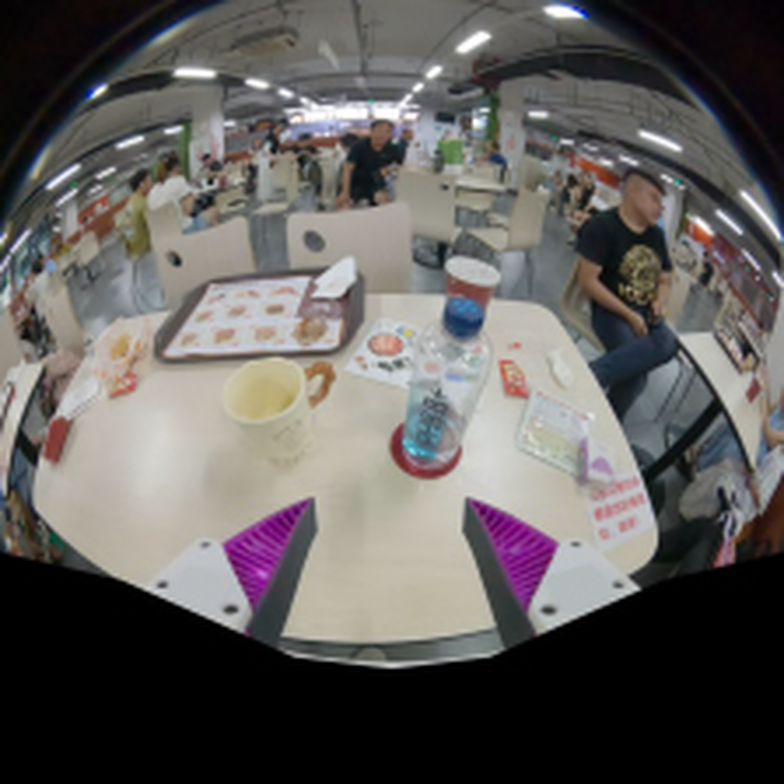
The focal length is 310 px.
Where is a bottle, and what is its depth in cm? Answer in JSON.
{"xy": [453, 358], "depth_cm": 21.4}
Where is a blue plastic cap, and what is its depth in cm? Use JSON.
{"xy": [463, 320], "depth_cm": 20.4}
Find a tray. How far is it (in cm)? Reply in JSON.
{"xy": [348, 309], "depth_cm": 55.7}
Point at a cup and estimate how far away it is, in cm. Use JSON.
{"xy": [271, 400], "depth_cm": 36.1}
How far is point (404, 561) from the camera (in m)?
0.283
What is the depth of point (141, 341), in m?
0.440
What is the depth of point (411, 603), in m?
0.252
